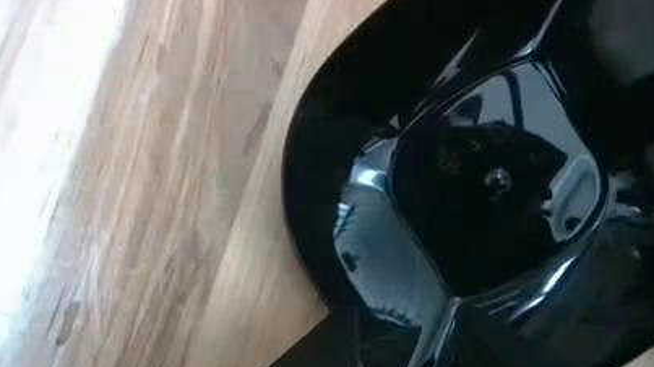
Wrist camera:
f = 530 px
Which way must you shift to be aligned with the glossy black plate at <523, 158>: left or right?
Right.
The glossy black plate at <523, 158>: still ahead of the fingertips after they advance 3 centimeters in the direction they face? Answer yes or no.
No.
